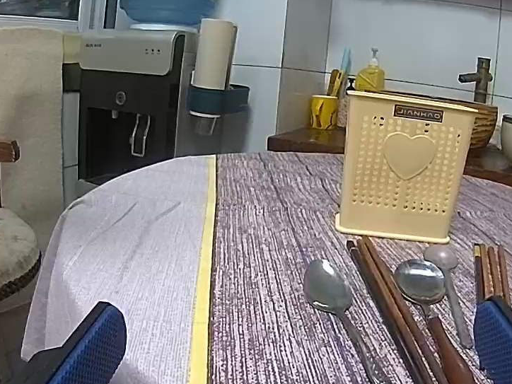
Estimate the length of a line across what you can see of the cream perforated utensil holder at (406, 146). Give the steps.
Real size ≈ 13.0 cm
Opposite edges: (345, 160), (462, 174)
Size in pixels = √((462 − 345)² + (174 − 160)²) = 118 px
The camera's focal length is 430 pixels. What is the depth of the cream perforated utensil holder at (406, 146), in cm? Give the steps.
Depth = focal length × real size / size in pixels = 430 × 13.0 / 118 = 47.4 cm
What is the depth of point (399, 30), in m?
1.389
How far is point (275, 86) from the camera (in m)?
1.160
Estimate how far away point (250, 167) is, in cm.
72.7
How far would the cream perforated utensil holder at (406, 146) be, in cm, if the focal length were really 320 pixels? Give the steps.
Depth = focal length × real size / size in pixels = 320 × 13.0 / 118 = 35.3 cm
